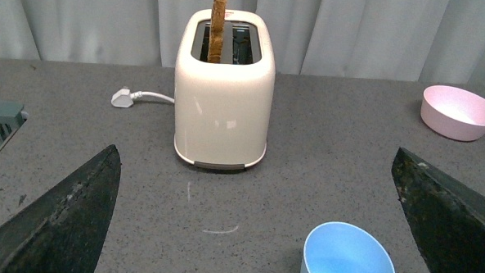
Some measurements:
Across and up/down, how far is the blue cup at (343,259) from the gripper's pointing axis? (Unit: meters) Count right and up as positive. +0.111, -0.239
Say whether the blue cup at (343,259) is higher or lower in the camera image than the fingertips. lower
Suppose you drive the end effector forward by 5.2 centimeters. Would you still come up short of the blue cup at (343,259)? yes
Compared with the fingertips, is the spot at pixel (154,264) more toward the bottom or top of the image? bottom
